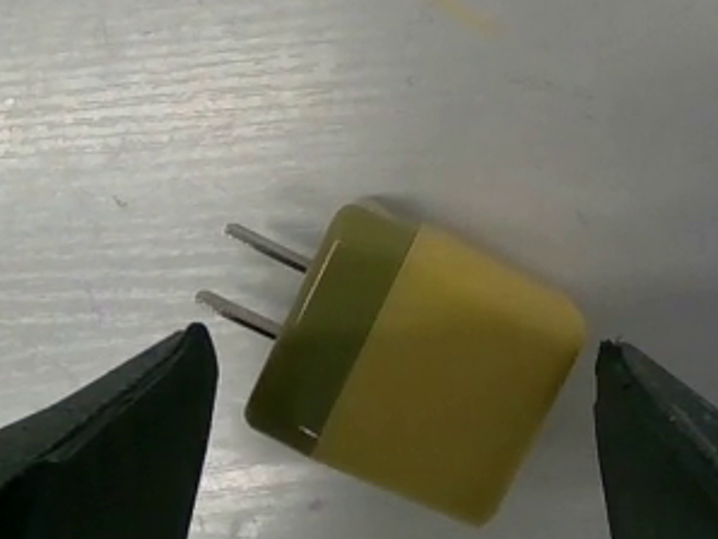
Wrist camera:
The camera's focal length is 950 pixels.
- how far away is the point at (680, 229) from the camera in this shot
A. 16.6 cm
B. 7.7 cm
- A
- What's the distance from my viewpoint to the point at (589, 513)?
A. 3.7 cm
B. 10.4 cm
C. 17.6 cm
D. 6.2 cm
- C
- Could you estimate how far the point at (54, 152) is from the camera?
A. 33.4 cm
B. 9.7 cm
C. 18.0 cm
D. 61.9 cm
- C
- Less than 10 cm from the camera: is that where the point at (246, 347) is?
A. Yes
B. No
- B
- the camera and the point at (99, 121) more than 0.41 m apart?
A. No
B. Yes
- A
